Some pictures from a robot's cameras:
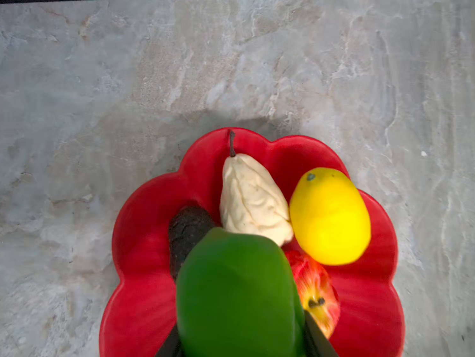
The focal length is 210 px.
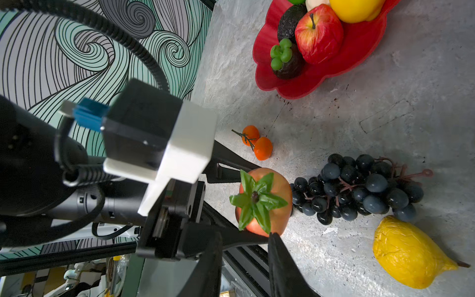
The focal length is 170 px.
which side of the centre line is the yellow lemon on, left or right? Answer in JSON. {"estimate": "right"}
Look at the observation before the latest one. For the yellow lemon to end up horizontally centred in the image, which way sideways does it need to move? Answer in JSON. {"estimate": "left"}
